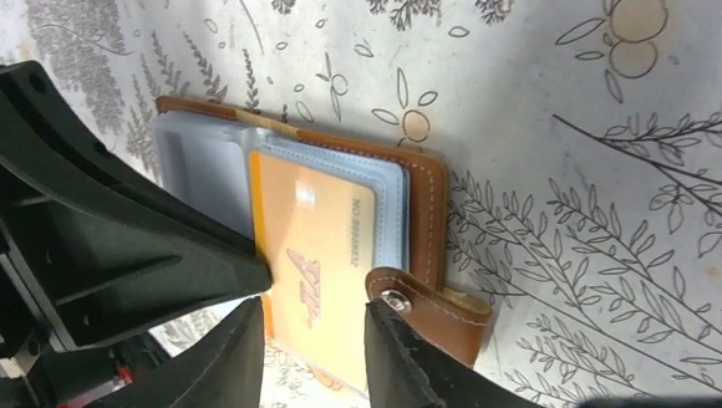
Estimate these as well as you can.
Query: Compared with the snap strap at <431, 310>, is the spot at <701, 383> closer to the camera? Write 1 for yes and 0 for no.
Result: 1
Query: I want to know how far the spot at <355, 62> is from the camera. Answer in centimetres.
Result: 16.6 centimetres
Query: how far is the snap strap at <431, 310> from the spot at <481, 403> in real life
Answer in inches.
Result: 3.3 inches
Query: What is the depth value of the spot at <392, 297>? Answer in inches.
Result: 6.4 inches
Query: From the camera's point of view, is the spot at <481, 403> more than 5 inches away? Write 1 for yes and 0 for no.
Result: 0
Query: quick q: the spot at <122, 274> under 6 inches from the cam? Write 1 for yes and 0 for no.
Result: 0
